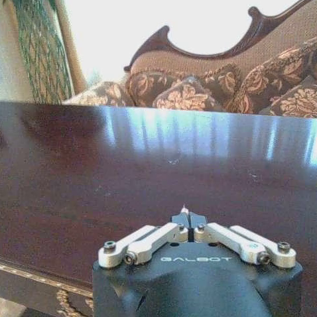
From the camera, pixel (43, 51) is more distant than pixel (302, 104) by seventy centimetres.
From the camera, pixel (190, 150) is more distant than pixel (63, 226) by fourteen centimetres.
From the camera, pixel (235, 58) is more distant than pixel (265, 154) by one hundred eighteen centimetres.
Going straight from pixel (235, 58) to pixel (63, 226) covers one hundred fifty-nine centimetres.
